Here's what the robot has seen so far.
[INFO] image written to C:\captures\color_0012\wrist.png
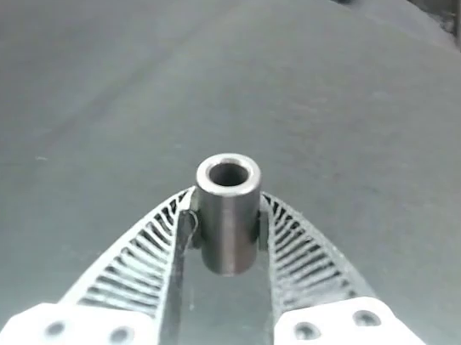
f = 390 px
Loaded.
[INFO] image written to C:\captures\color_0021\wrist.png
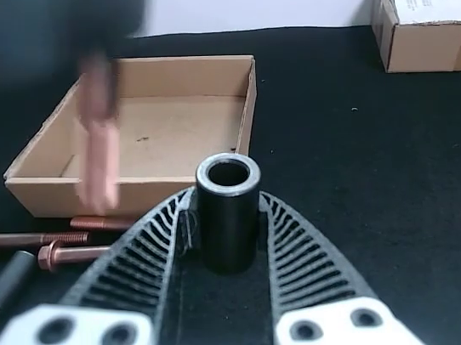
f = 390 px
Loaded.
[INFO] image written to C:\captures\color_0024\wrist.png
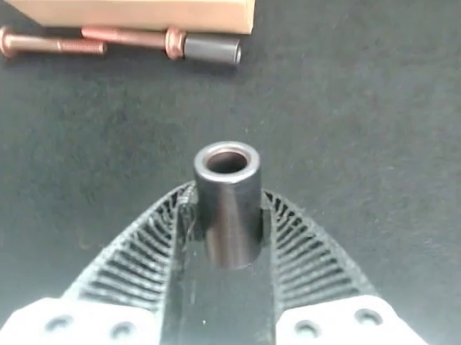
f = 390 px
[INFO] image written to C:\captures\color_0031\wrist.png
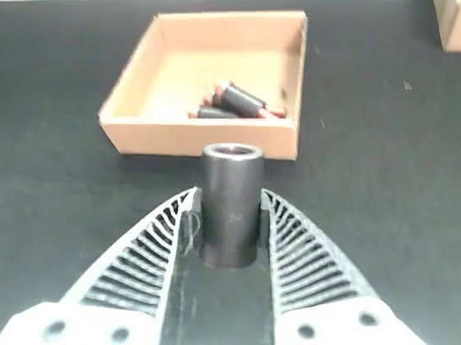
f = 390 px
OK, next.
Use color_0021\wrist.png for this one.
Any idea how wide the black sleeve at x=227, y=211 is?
About 1.9 centimeters

